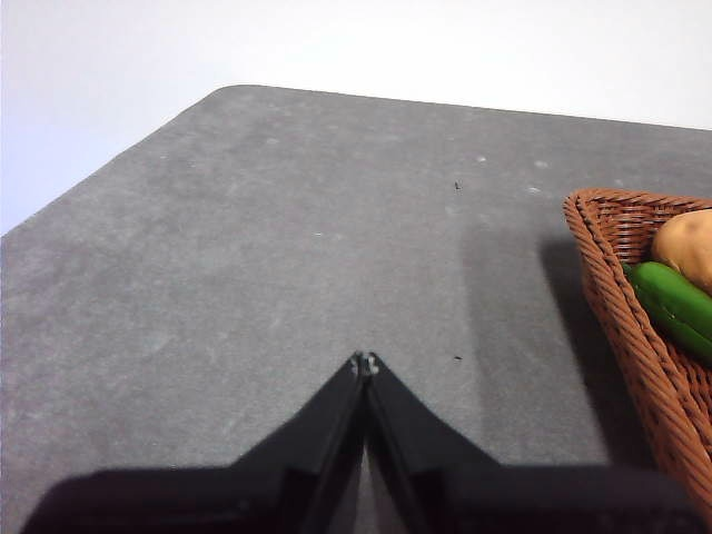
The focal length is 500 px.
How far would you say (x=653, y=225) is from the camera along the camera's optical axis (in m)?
0.364

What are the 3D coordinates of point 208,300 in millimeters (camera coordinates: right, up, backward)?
(-100, -21, -326)

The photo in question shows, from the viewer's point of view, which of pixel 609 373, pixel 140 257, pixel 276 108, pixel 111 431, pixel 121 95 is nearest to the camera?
pixel 111 431

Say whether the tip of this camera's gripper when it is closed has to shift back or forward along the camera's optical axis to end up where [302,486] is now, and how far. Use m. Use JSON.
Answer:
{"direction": "back", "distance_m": 0.071}

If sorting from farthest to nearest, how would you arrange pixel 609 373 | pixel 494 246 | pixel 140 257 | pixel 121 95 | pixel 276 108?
1. pixel 121 95
2. pixel 276 108
3. pixel 494 246
4. pixel 140 257
5. pixel 609 373

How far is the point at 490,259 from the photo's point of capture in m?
0.390

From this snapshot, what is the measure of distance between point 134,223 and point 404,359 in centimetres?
24.7

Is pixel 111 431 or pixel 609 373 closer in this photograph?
pixel 111 431

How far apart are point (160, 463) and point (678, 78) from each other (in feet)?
2.463

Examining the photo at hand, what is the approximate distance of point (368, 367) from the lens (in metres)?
0.120

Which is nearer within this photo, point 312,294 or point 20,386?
point 20,386

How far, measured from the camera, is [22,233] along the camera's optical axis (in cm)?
37.9

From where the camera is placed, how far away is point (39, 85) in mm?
744

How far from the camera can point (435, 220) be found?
1.429ft

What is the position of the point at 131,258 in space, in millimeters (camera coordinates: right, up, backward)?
(-164, 6, -359)

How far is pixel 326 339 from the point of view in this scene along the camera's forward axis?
0.997 ft

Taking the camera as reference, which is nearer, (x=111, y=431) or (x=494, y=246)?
(x=111, y=431)

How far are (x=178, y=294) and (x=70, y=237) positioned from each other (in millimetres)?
116

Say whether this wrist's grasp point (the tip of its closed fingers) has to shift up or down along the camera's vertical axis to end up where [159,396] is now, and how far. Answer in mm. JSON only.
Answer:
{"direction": "down", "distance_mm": 39}

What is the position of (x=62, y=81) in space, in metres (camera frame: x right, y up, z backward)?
(-0.439, 0.271, -0.739)

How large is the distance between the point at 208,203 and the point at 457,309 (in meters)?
0.234

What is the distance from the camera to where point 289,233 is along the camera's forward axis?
15.85 inches

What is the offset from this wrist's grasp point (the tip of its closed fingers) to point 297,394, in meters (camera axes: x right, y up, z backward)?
(-0.035, -0.040, -0.135)

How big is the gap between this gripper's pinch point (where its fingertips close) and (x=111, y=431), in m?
0.170

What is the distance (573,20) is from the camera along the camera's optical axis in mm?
646

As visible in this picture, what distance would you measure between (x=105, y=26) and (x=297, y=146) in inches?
14.69

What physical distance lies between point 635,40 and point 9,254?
72.3 centimetres
